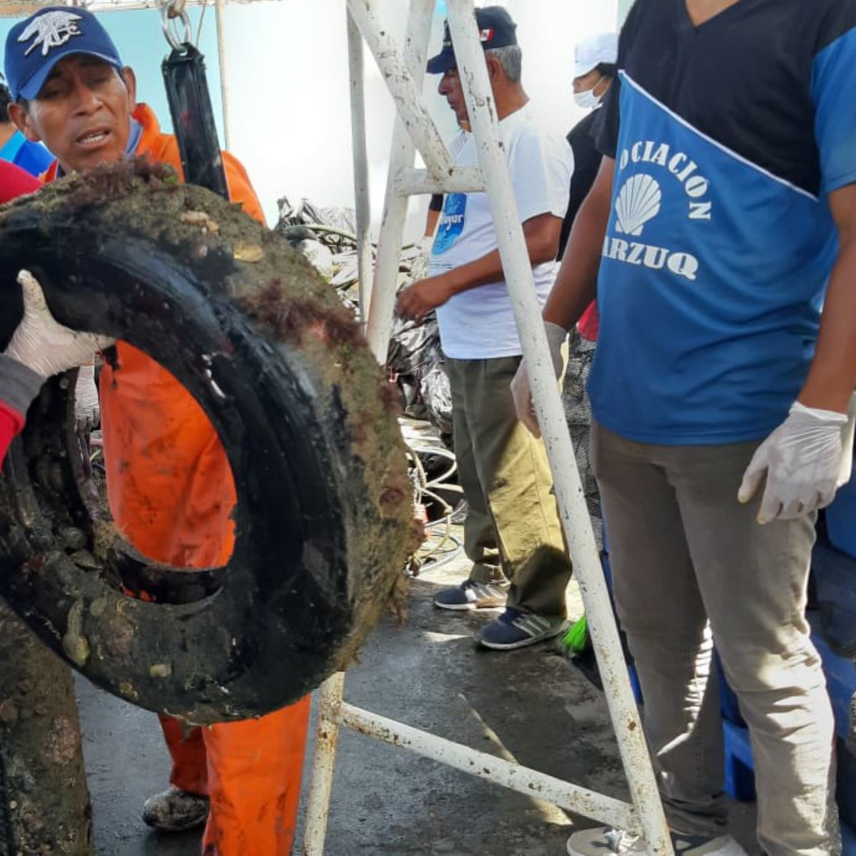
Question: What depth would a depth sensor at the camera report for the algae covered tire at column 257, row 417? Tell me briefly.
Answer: About 1.75 metres.

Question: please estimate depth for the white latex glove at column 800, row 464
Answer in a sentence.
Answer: It's roughly 2.05 metres from the lens.

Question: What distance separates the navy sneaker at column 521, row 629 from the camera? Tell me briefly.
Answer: About 3.40 metres.

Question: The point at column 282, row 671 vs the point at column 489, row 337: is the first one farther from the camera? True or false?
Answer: False.

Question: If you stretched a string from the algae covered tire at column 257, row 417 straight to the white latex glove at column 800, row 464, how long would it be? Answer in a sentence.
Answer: My estimate is 0.77 metres.

